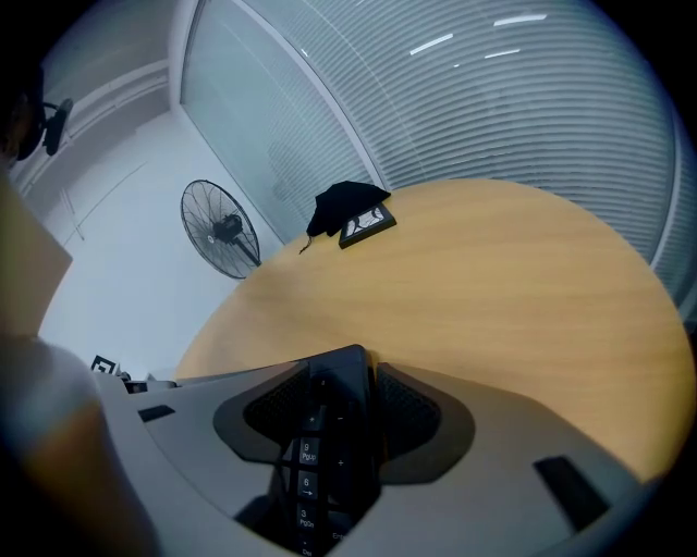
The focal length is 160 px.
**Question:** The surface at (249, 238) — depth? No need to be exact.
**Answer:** 104 centimeters

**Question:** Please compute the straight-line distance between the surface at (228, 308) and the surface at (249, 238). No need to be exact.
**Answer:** 75 centimeters

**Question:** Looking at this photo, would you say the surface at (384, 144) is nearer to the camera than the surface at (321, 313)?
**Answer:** no

